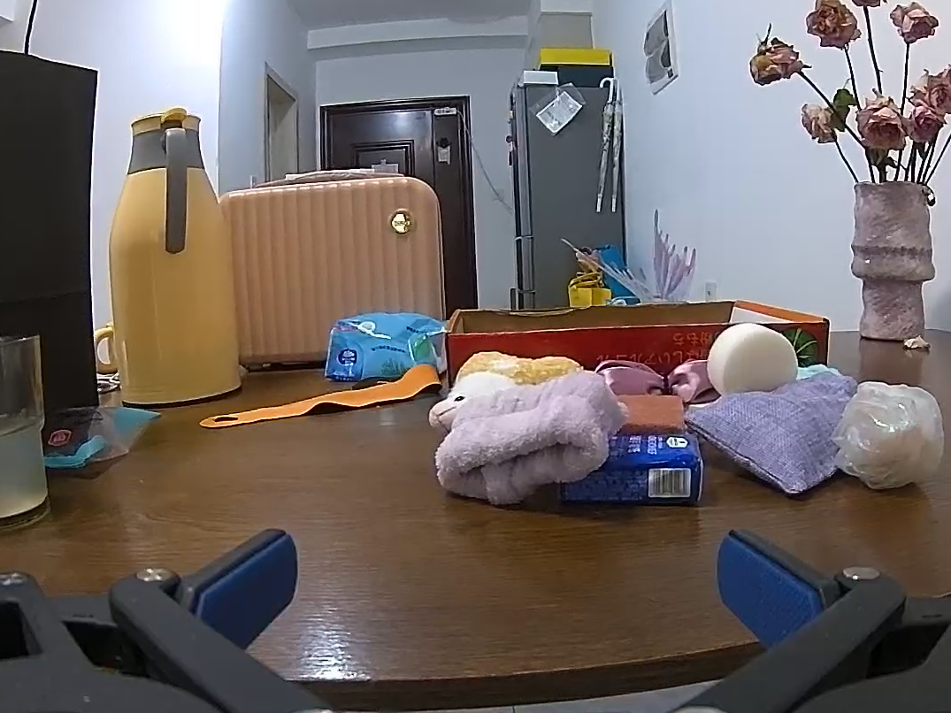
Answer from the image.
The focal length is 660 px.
If you were moving the yellow thermos instead, would you move it right or left, as the camera sees it, to put it dead centre?
1. right 2. left
1. right
To centre the purple fabric pouch in a zoomed-in view, which direction should the view window pan, right or left?
1. right 2. left
1. right
To make the blue tissue pack bump the yellow thermos by a sideways shove, should the shove go rightward or leftward, as the camera sees it?
1. leftward 2. rightward
1. leftward
Suppose a radar at the camera lens pinged once. Would the echo off the blue tissue pack arrive after the echo off the yellow thermos?
1. no 2. yes
1. no
A laser rangefinder at the camera fires one pulse that strikes both the yellow thermos and the blue tissue pack. Does the reflection off the yellow thermos come back later?
1. no 2. yes
2. yes
Suppose the image is mirrored across its vertical midline. Is the red cardboard box @ [637, 329] then right or left of centre?
1. right 2. left
2. left
